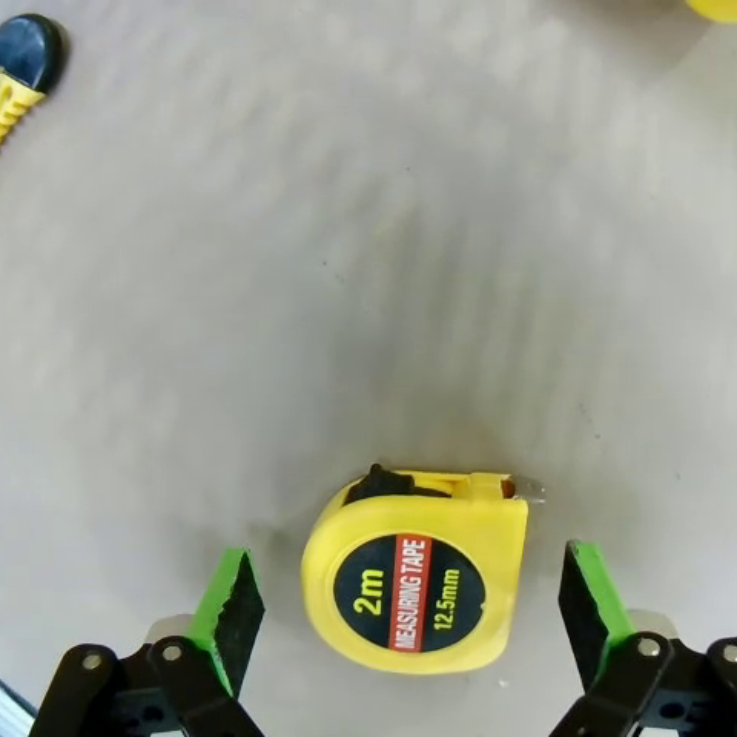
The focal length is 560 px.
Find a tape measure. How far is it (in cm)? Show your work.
Location: (415, 573)
Opposite edges: (303, 563), (517, 578)
Apparent span = √((517 - 303)² + (578 - 563)²) = 215 px
Actual span ≈ 5.5 cm
Depth = focal length · actual span / apparent span = 560 · 5.5 / 215 = 14.3 cm
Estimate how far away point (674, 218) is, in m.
0.131
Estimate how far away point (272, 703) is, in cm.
17.7
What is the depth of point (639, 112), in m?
0.124
